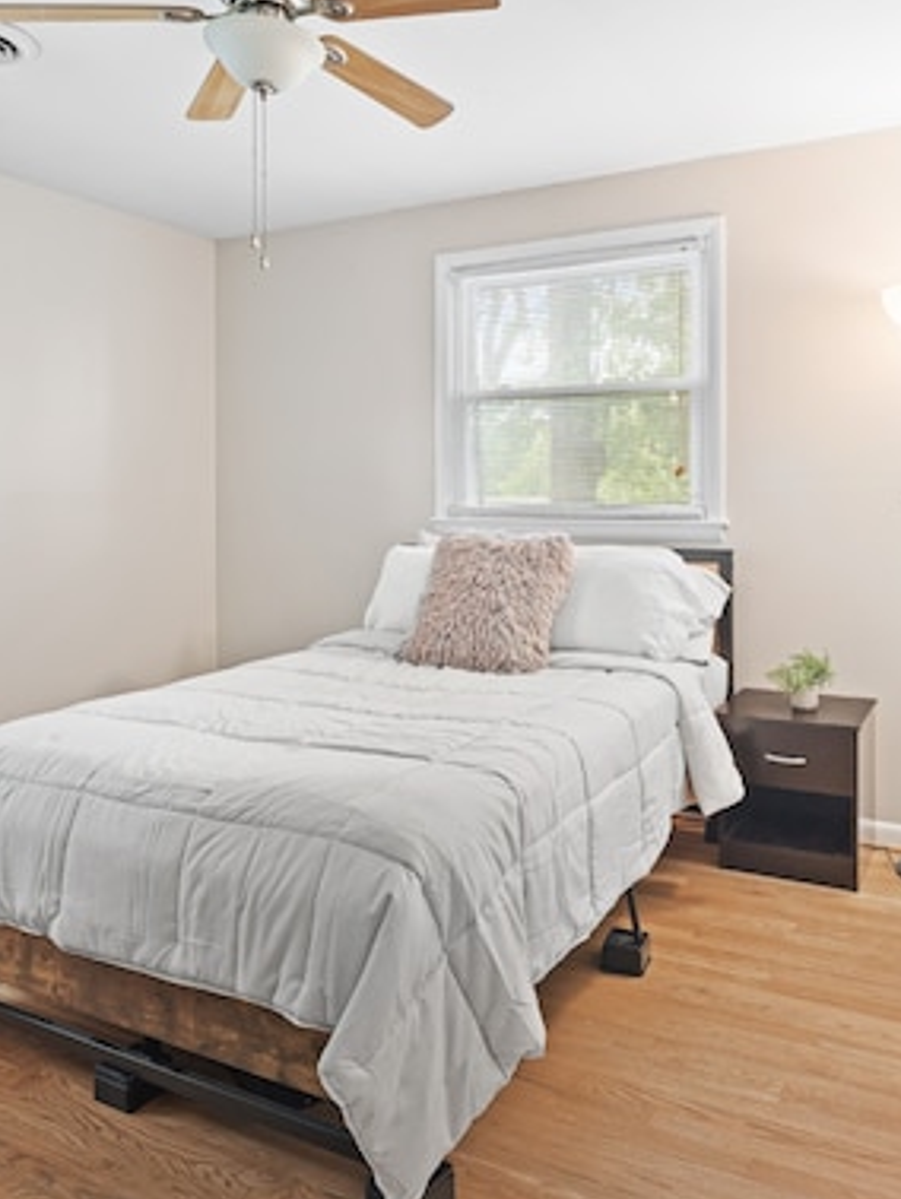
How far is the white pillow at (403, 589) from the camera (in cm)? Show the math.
Edge pixels: (415, 543), (383, 633)
Actual size ~ 35.7 cm
Size in the image = sqrt((415 - 383)**2 + (633 - 543)**2) = 96 px
Focal length ~ 1000 px
Depth = focal length * actual size / size in the image = 1000 * 35.7 / 96 = 371.9 cm
